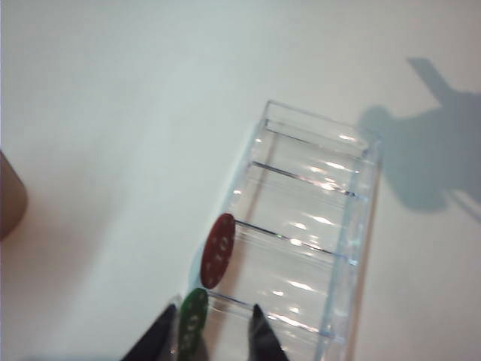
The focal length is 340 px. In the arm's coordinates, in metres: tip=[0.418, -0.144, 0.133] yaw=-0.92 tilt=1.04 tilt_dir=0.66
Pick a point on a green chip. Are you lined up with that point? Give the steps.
Green chip: pixel (194, 304)
Spot straight below the gripper: (229, 348)
Offset right in the image ≈ -0.015 m
Offset up in the image ≈ 0.014 m
Image right, in the arm's axes = (cos(yaw), sin(yaw)) = (cos(-0.92), sin(-0.92)) = (0.606, -0.796)
Image up, in the arm's axes = (-sin(yaw), cos(yaw)) = (0.796, 0.606)
Move = offset right × image right + offset up × image up = -0.015 × (0.606, -0.796) + 0.014 × (0.796, 0.606) = (0.002, 0.020) m
Goal = tip + move = (0.418, -0.144) + (0.002, 0.020) = (0.420, -0.124) m
Length of the move = √(0.002² + 0.020²) = 0.02010 m
Lined up (within 0.02 m)? 0.02010 ≥ 0.02, so no
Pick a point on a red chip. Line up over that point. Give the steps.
Red chip: pixel (219, 244)
Spot straight below the gripper: (229, 348)
Offset right in the image ≈ -0.006 m
Offset up in the image ≈ 0.042 m
Image right, in the arm's axes = (cos(yaw), sin(yaw)) = (cos(-0.92), sin(-0.92)) = (0.606, -0.796)
Image up, in the arm's axes = (-sin(yaw), cos(yaw)) = (0.796, 0.606)
Move = offset right × image right + offset up × image up = -0.006 × (0.606, -0.796) + 0.042 × (0.796, 0.606) = (0.030, 0.030) m
Goal = tip + move = (0.418, -0.144) + (0.030, 0.030) = (0.448, -0.114) m
Length of the move = √(0.030² + 0.030²) = 0.042 m
Lined up to begin with (within 0.02 m)? 0.042 ≥ 0.02, so no
